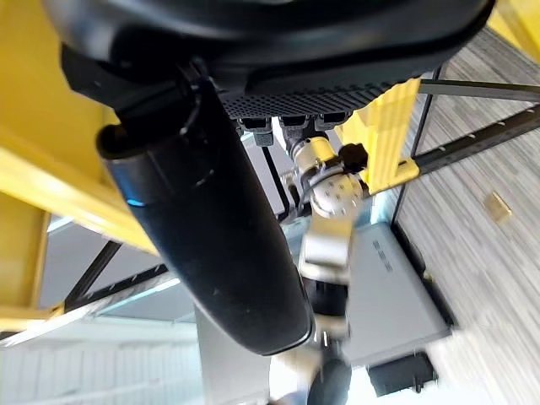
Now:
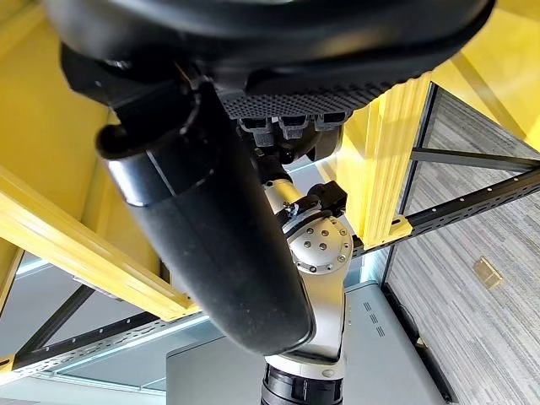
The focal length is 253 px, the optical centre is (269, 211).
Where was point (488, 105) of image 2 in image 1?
[511, 26]
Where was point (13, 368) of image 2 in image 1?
[64, 312]
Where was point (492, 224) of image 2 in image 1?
[506, 156]
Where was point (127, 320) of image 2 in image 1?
[156, 267]
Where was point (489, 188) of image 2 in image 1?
[502, 122]
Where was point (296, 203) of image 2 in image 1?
moved
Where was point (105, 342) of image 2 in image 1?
[138, 287]
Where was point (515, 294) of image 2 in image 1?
[523, 227]
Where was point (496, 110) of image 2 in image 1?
[518, 30]
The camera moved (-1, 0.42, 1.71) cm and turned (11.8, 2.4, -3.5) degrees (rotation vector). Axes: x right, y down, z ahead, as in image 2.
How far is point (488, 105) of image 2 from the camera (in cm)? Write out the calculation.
Same point in image 1: (511, 26)
Lens distortion: too large to triangulate
Estimated depth: about 65.4 cm
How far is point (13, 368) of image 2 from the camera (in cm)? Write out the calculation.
Same point in image 1: (64, 312)
Lens distortion: too large to triangulate
Estimated depth: about 55.2 cm
